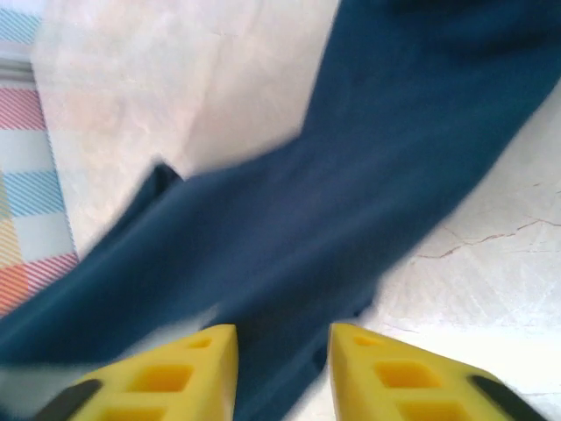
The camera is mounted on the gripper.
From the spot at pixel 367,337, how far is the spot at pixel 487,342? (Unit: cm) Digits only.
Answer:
15.1
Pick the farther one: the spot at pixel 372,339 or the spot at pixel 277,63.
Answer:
spot at pixel 277,63
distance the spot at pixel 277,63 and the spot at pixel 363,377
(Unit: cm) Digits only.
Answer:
24.0
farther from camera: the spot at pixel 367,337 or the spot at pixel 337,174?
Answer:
spot at pixel 337,174
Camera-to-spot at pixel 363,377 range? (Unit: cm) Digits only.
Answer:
6.3
